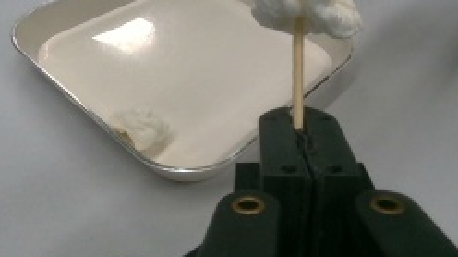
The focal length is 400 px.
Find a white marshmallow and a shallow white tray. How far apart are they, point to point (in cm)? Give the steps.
White marshmallow: at (133, 122), depth ~ 18.4 cm
Shallow white tray: at (150, 41), depth ~ 24.3 cm
Gap in the image plane ~ 4.9 cm
Depth gap = 24.3 - 18.4 = 5.9 cm
Straight-line distance = sqrt(gap in the image plane**2 + depth gap**2) = sqrt(4.9**2 + 5.9**2) = 7.7 cm
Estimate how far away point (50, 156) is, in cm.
18.2
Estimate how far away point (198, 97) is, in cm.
21.6
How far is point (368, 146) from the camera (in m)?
0.208
